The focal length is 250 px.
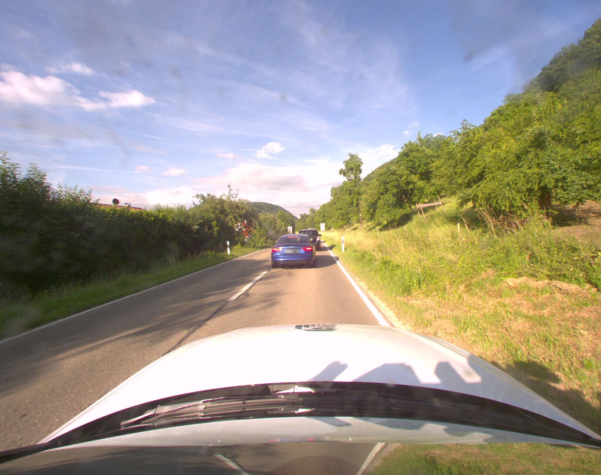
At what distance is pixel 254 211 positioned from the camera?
30121 millimetres

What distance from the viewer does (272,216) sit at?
160ft

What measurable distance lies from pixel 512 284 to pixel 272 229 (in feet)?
147

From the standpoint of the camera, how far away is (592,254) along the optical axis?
429 centimetres

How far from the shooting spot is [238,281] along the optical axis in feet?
25.9

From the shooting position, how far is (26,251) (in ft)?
27.2

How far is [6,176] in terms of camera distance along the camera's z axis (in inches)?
330

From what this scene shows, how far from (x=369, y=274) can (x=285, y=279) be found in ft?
8.60

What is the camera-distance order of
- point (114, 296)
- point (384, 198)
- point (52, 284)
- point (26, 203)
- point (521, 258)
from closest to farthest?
point (521, 258)
point (114, 296)
point (26, 203)
point (52, 284)
point (384, 198)

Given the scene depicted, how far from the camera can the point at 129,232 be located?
43.4ft

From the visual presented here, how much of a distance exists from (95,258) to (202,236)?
8.13 metres

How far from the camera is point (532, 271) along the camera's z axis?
16.9 ft

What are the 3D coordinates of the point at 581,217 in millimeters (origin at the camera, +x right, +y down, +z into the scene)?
(13026, -912, 11040)

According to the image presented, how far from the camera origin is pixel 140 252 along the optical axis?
14642 millimetres

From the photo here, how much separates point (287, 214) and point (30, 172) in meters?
72.0

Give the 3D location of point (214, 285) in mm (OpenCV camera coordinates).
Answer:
(-2473, 1360, 7482)

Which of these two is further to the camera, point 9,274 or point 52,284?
point 52,284

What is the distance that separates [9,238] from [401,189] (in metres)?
27.2

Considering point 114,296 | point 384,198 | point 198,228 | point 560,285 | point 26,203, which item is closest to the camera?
point 560,285

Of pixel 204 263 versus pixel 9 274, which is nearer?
pixel 9 274

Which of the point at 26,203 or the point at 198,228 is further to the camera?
the point at 198,228

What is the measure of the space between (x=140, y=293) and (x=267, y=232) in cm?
4119

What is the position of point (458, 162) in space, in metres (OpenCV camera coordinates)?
(7.62, -3.56, 11.68)
